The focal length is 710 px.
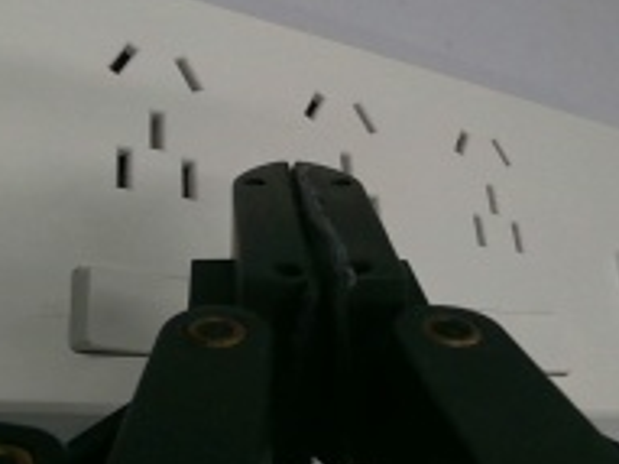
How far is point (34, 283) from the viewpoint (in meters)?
0.11

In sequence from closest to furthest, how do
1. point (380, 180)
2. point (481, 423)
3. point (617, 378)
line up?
point (481, 423), point (380, 180), point (617, 378)

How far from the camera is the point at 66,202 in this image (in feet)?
0.39

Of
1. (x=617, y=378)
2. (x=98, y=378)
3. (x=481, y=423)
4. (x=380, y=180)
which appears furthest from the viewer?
(x=617, y=378)

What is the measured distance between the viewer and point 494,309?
16.7 cm

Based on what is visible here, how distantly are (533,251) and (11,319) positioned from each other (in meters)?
0.13

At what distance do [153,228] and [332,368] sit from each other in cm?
5.5

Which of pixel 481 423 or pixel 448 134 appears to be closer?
pixel 481 423

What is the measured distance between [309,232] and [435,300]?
0.07m

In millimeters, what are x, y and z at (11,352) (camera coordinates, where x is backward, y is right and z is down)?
(-106, -46, 19)

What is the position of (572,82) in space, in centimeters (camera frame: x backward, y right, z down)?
(-26.8, 9.6, -5.5)

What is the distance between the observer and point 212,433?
61mm

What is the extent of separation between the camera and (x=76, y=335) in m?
0.11

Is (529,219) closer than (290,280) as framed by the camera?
No

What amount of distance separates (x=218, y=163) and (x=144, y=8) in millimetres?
36

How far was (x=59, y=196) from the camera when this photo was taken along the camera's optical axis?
11.8 cm

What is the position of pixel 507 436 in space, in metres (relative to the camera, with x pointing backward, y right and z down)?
(-0.062, 0.017, 0.017)

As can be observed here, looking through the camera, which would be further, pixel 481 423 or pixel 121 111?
pixel 121 111

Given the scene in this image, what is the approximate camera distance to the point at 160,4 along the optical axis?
0.14 meters

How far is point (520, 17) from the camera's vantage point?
265 millimetres

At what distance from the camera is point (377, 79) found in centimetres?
17.3

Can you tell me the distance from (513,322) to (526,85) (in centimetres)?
11.4

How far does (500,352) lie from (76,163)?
81 millimetres
